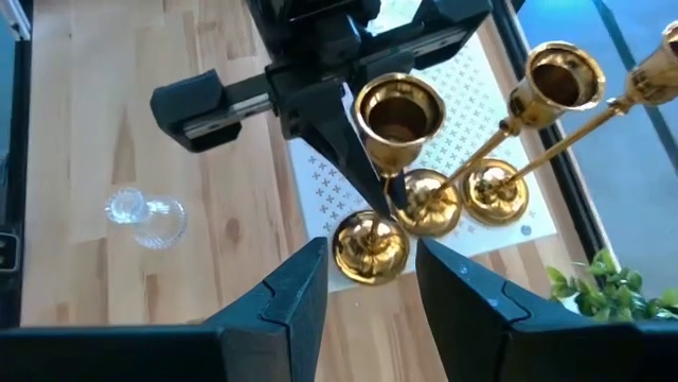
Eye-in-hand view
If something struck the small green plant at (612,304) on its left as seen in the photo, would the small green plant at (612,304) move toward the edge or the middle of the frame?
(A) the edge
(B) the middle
(A) the edge
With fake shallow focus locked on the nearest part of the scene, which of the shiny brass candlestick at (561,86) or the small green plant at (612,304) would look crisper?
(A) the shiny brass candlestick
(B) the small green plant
(A) the shiny brass candlestick
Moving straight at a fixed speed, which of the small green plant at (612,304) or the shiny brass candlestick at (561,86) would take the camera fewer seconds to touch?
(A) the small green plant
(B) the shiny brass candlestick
(B) the shiny brass candlestick
